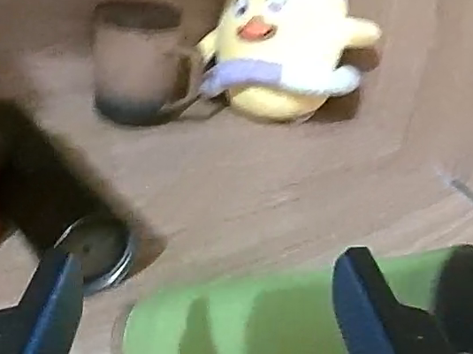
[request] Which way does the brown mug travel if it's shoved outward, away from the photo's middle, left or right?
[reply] Left
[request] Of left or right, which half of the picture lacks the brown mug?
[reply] Right
